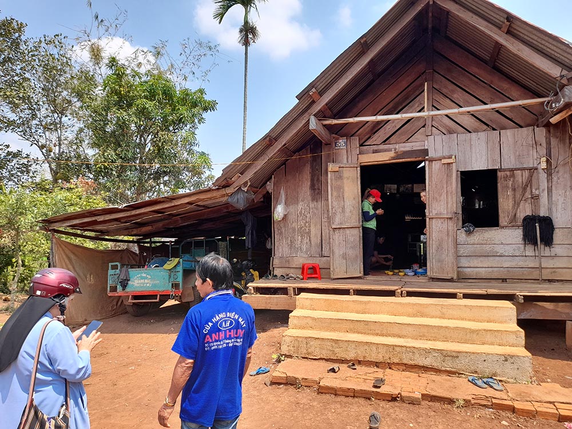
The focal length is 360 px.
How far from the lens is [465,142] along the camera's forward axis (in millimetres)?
7129

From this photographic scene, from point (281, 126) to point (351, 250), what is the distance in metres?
2.95

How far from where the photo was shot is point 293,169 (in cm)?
852

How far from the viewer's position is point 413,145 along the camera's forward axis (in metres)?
7.50

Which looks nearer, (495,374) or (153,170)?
(495,374)

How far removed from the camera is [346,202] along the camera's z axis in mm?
7617

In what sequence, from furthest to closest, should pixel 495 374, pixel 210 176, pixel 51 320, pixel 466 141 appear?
pixel 210 176 > pixel 466 141 > pixel 495 374 > pixel 51 320

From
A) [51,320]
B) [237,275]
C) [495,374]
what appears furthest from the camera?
[237,275]

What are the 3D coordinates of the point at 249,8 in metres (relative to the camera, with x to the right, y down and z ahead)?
(-2.02, -11.26, 19.78)

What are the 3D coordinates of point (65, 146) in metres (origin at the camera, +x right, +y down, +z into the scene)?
(-11.20, -3.44, 18.39)

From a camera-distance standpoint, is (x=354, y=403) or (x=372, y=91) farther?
(x=372, y=91)

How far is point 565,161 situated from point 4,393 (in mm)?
8258

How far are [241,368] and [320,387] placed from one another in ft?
8.00

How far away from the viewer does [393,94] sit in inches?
309

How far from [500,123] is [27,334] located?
7874 mm

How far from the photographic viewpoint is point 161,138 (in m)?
16.5

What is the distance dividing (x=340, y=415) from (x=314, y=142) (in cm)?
586

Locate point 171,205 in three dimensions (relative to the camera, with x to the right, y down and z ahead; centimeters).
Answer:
(-268, -21, 850)

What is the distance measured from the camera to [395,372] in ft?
15.9

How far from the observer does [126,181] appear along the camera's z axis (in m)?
16.6

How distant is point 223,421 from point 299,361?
3.13 meters

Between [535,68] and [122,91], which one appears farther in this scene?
[122,91]

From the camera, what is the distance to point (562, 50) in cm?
562
